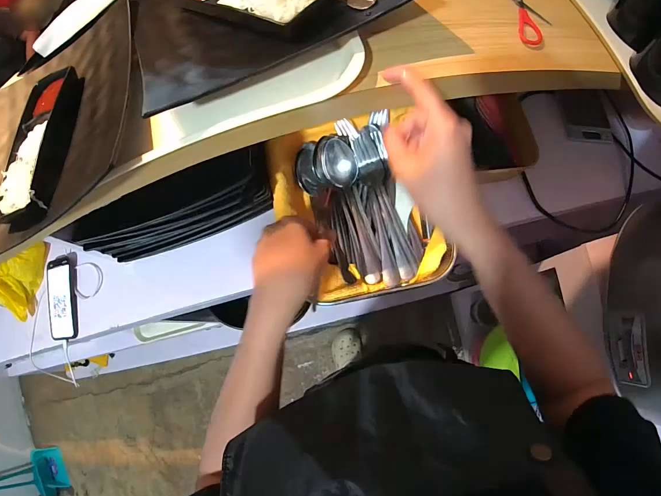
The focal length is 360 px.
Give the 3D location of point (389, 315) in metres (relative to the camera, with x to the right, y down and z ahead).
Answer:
(0.224, 0.253, 1.308)

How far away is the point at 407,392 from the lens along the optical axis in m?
0.239

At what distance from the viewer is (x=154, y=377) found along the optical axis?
1373 mm

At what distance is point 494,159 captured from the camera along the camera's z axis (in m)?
0.467

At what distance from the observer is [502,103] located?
17.93 inches

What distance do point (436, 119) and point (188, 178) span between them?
398 millimetres

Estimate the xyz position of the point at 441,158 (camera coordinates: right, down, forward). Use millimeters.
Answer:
(81, -68, 248)

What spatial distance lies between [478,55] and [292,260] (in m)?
0.262

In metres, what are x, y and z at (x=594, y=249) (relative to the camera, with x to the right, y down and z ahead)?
(0.389, -0.011, 0.419)

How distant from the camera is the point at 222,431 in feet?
1.002

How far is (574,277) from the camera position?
18.38 inches

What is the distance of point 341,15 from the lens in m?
0.256

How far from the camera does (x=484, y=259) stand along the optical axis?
0.855 ft

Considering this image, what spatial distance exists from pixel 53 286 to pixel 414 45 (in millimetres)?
685

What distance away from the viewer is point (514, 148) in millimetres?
447
